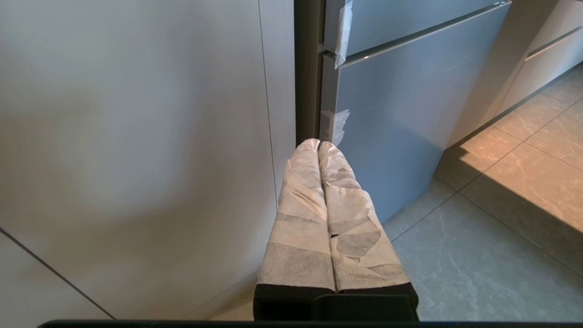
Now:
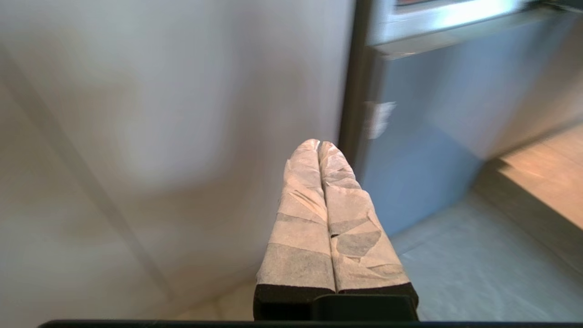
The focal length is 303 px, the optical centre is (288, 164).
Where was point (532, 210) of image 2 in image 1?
[492, 192]
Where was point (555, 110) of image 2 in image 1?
[501, 96]
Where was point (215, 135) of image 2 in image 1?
[163, 164]
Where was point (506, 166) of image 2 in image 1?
[464, 152]
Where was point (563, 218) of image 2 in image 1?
[519, 197]
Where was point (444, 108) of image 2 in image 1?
[401, 107]
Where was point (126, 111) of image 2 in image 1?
[48, 152]
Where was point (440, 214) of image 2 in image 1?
[408, 208]
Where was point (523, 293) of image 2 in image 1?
[493, 275]
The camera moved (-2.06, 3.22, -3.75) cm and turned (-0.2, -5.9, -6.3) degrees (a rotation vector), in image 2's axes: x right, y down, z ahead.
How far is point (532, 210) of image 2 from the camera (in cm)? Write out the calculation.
Same point in image 1: (492, 192)
Lens distortion: small
With the camera's turn undone = (492, 192) rotated by (0.2, 5.9, 6.3) degrees = (536, 219)
Parallax in y = 219 - 210 = 9 px, too small to triangulate
Depth ≈ 125.6 cm
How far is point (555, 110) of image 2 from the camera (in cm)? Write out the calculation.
Same point in image 1: (501, 96)
Lens distortion: small
With the camera's turn undone = (501, 96) rotated by (0.2, 5.9, 6.3) degrees = (559, 117)
Parallax in y = 117 - 110 = 7 px, too small to triangulate
Depth ≈ 134.5 cm
